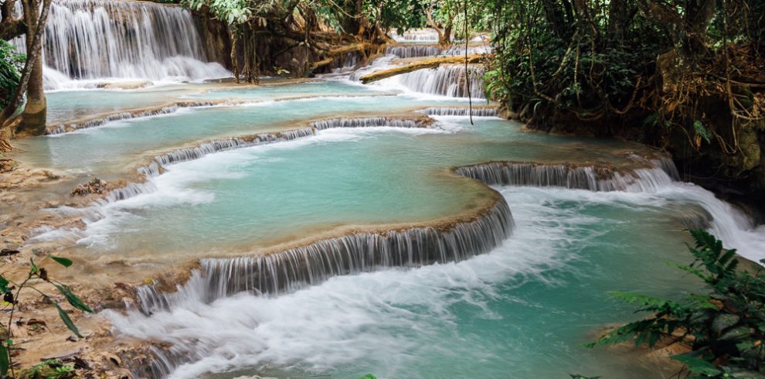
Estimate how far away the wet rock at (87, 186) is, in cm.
664.5
